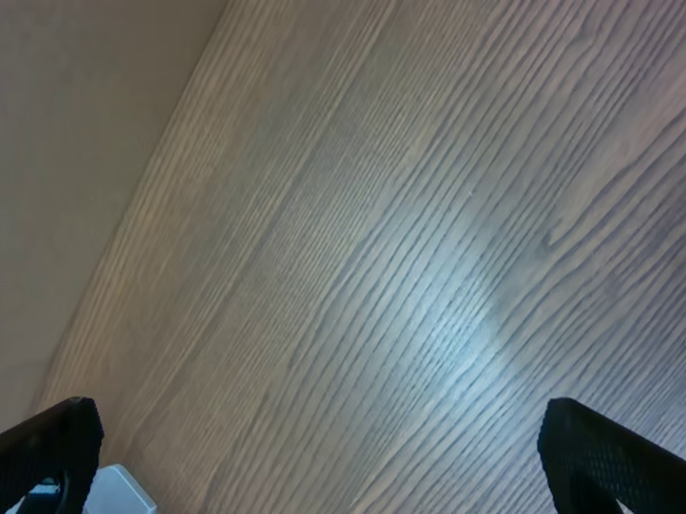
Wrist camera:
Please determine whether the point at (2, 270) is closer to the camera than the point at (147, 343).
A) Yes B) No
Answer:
A
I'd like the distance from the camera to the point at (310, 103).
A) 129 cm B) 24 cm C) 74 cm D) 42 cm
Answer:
D
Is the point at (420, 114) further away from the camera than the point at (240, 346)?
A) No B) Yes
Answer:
A
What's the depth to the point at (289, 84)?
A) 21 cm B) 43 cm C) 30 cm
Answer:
B
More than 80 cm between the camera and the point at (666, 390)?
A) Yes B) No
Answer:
B
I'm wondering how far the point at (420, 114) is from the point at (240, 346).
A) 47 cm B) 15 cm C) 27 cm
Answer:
C
